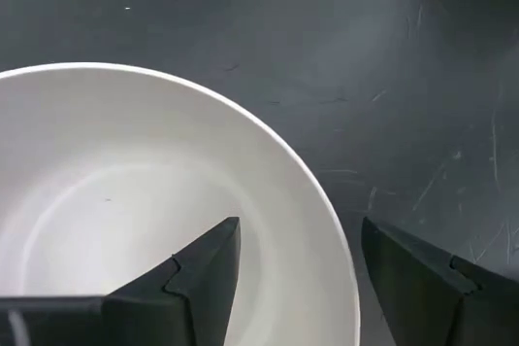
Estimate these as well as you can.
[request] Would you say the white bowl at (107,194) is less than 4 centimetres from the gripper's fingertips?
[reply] No
